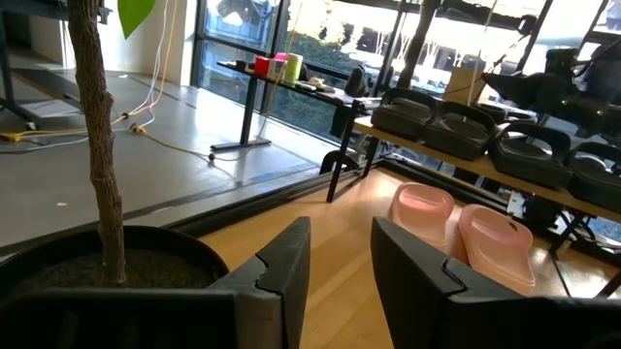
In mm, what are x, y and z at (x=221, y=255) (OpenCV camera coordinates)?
(-104, 88, 355)

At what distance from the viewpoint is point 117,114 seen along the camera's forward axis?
326.2 cm

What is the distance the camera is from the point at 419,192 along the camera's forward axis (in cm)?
60.4

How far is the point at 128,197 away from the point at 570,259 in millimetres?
2186

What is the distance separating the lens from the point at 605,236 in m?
0.66

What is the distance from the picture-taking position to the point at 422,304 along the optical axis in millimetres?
69

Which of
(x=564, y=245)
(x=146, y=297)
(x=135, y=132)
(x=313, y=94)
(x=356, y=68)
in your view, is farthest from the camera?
(x=356, y=68)

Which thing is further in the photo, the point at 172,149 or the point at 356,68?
the point at 356,68

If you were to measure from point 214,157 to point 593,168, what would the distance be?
2.78 m

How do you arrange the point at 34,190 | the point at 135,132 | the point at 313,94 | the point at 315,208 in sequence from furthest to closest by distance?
the point at 135,132, the point at 313,94, the point at 34,190, the point at 315,208

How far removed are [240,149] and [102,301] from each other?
3297mm

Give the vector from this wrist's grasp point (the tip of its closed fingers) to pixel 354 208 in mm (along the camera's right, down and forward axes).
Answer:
(63, 36, 442)

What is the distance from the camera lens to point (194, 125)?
138.97 inches

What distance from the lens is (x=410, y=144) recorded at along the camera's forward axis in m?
0.47

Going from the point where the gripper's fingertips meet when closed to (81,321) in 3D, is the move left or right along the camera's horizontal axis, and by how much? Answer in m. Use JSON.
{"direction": "left", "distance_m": 0.037}

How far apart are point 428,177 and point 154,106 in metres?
3.85

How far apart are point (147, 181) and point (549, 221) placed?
2.30 meters

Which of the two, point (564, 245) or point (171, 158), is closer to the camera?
point (564, 245)

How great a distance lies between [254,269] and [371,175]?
68.2cm

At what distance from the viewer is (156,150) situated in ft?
8.93

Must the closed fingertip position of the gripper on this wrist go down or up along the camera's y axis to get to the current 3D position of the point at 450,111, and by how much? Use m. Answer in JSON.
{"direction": "up", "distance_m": 0.132}

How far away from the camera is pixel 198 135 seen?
3277mm

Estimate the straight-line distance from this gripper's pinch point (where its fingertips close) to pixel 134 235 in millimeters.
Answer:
167

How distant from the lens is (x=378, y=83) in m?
3.48

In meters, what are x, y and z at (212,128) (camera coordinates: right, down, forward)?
(-1.143, -0.560, 3.582)

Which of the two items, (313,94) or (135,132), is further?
(135,132)

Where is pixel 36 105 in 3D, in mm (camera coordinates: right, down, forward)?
(-2384, -623, 2676)
